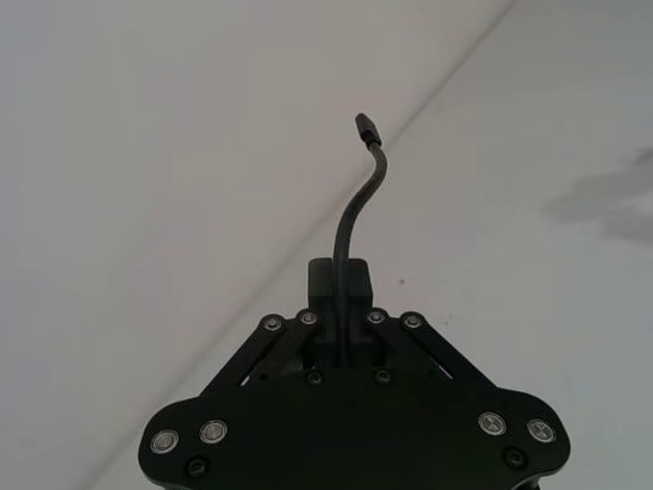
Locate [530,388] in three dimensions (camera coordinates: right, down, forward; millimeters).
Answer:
(100, 70, 230)

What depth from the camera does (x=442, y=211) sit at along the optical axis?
0.387 m

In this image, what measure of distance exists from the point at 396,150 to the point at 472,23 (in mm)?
239

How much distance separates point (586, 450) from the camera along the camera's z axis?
195 millimetres

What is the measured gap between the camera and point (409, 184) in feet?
1.490

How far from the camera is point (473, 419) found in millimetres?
101

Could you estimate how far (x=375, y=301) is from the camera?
35.5 centimetres

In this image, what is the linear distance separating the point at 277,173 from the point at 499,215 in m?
0.242

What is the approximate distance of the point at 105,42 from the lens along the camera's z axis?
0.367 metres

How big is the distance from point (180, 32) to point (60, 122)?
0.409ft

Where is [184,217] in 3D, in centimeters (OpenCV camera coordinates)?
(-13.5, -2.6, 44.6)

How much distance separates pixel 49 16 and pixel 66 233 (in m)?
0.165

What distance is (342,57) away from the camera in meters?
0.508

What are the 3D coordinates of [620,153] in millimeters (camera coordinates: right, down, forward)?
(195, -61, 310)

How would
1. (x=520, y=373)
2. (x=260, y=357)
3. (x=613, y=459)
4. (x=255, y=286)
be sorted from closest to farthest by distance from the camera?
(x=260, y=357) → (x=613, y=459) → (x=520, y=373) → (x=255, y=286)

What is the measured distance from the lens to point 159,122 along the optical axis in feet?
1.349

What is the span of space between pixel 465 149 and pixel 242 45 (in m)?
0.229

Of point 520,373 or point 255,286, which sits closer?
point 520,373

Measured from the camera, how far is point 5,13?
324 millimetres

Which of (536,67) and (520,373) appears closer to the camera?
(520,373)

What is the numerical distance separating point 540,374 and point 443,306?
84 mm

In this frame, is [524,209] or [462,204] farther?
[462,204]

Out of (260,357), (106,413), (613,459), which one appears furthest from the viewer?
(106,413)
